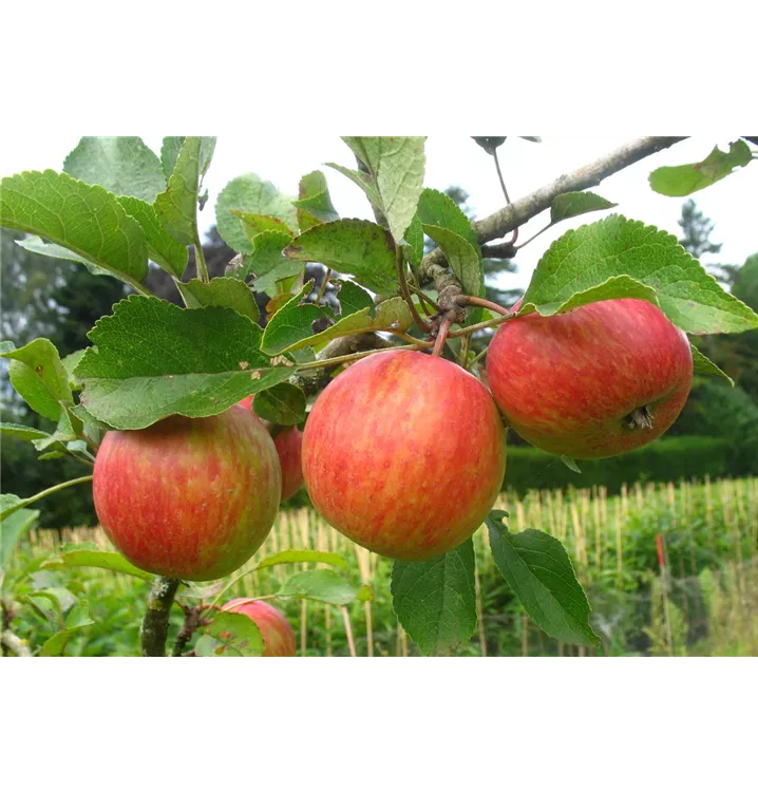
| the apple at pixel column 404, row 453 distance from the apple leaf at pixel column 172, row 362 | 9.2 cm |
| the surface at column 683, row 280 distance from lens | 37.4 cm |
| 3D distance between the surface at column 83, row 229 and the surface at column 683, row 280 | 21.3 cm |
